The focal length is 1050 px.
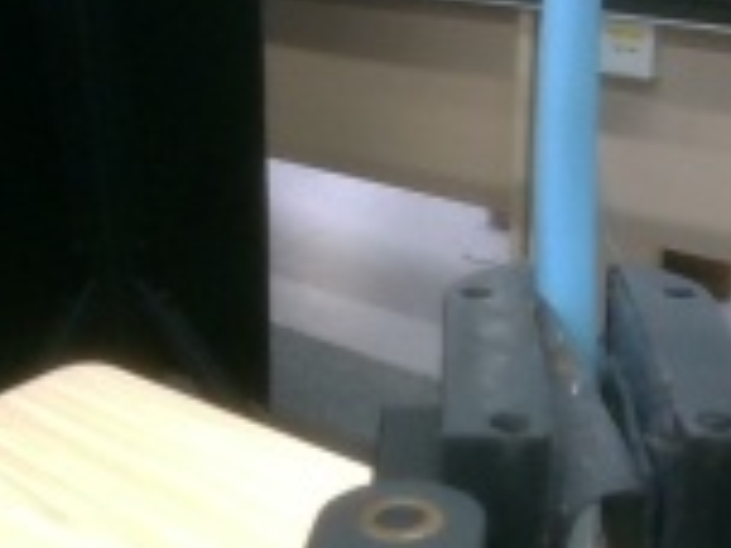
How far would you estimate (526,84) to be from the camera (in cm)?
154.2

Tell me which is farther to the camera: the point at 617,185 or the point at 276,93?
the point at 276,93

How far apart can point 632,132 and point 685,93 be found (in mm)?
101

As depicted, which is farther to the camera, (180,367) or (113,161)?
(180,367)

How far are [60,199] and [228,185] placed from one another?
0.22 meters

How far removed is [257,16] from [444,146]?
47.8cm

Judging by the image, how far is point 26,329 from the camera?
142.8 cm

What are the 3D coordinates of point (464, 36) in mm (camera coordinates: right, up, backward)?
(152, 362, -1585)

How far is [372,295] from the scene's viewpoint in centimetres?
218.2

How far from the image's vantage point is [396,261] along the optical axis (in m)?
2.34

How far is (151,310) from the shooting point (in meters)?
1.50

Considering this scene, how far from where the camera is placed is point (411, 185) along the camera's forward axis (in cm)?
175.6

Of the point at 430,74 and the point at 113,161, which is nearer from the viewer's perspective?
the point at 113,161

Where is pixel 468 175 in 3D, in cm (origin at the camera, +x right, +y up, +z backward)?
(16.9, 15.9, -167.7)

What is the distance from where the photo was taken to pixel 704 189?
1.45 m

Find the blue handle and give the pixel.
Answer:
[569, 40]

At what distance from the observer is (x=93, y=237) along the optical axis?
1.43 metres

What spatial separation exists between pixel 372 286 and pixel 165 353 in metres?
0.77
